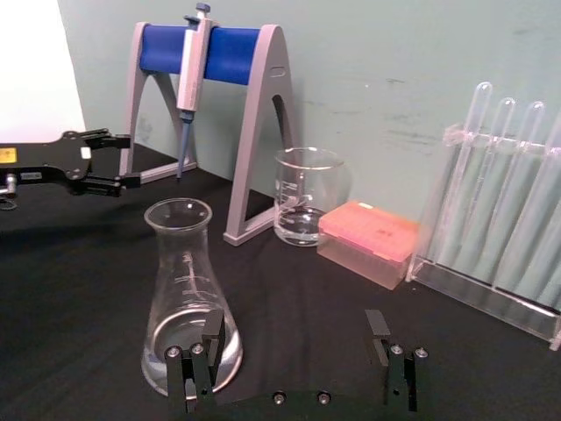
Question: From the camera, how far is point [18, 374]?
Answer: The depth is 28.5 centimetres.

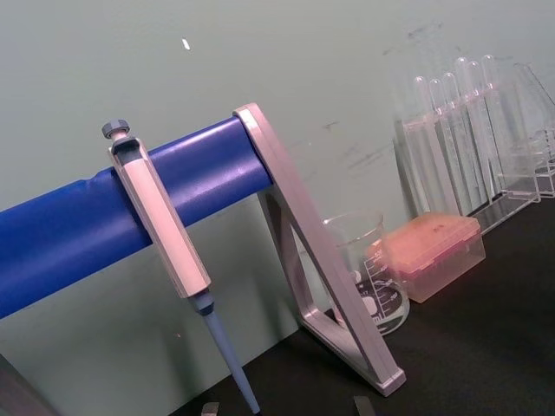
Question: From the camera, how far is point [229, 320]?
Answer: The depth is 42.3 centimetres.

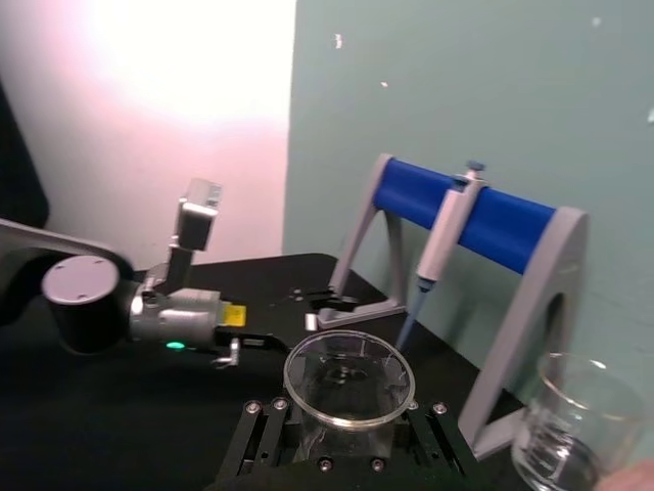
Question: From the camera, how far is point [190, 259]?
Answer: The depth is 32.0 centimetres.

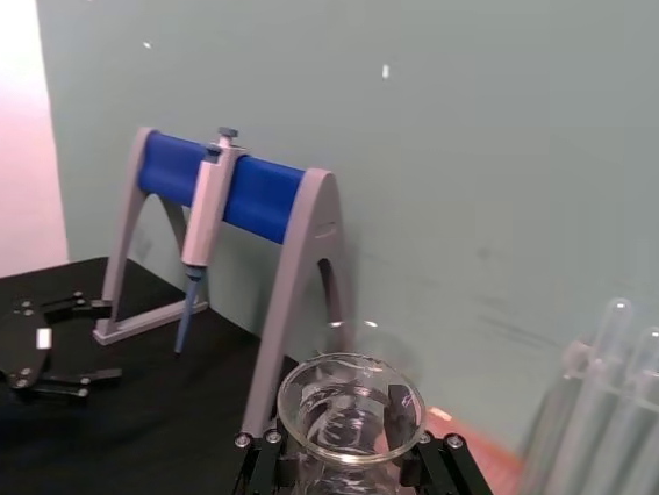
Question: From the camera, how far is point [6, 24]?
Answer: The depth is 86.8 centimetres.

